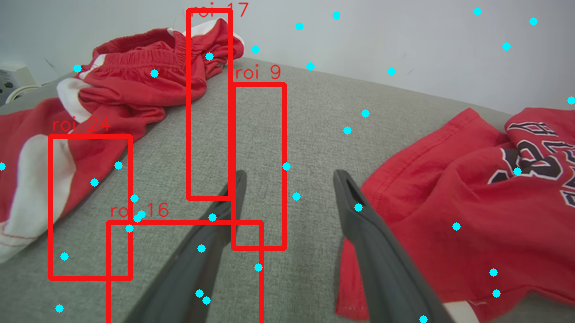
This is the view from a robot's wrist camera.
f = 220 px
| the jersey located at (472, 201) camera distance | 16cm. |
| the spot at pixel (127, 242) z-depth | 13cm. |
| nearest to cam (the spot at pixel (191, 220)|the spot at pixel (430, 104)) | The spot at pixel (191, 220). |
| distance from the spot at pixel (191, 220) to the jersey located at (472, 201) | 20cm. |
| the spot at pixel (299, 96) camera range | 28cm. |
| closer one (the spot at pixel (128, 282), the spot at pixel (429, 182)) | The spot at pixel (128, 282). |
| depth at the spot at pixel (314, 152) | 20cm. |
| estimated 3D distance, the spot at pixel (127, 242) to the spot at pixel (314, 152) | 15cm. |
